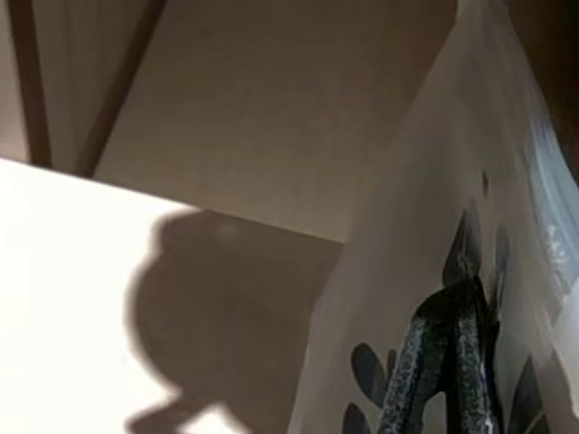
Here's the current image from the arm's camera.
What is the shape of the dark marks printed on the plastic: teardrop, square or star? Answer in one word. Teardrop
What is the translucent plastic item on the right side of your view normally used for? Holding or carrying things
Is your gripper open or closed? Your gripper is closed, with its finger tips together.
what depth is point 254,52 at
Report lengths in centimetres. 161.9
